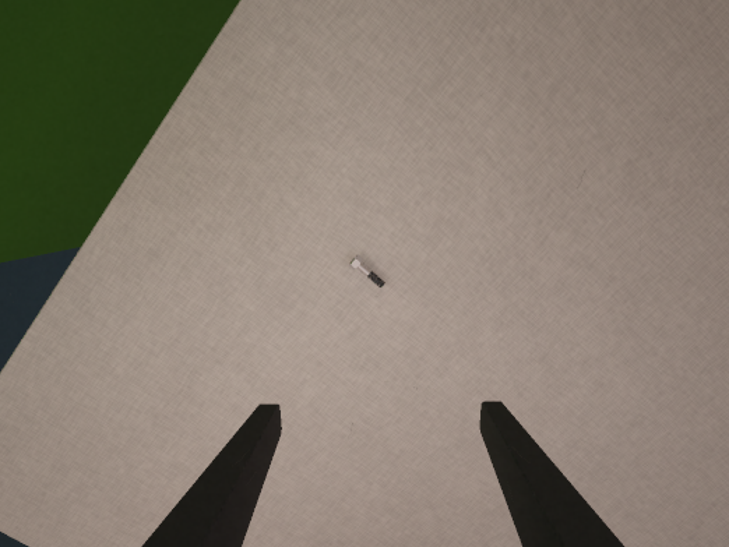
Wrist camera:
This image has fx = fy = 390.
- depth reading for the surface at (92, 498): 43.8 cm
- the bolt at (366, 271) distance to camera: 36.4 cm
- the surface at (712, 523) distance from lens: 42.3 cm
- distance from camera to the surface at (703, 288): 36.7 cm
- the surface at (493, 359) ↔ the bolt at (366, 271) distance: 15.9 cm
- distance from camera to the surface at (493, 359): 38.9 cm
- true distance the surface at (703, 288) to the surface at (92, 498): 67.6 cm
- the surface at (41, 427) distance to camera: 42.0 cm
